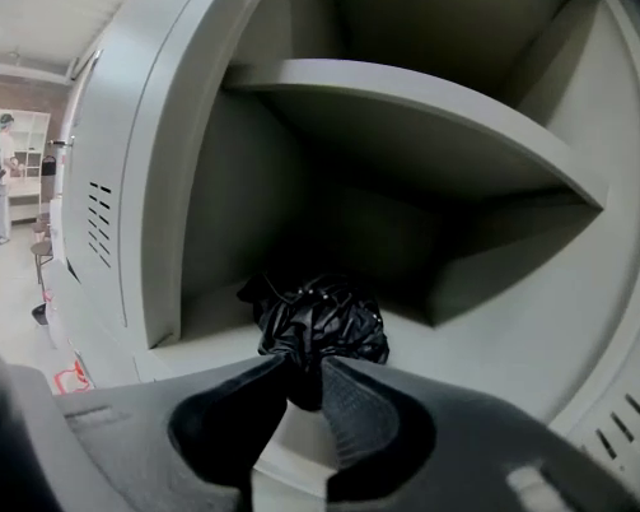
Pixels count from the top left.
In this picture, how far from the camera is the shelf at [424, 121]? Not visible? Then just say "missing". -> Around 3.9 inches
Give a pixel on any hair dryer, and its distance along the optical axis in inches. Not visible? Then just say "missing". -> missing
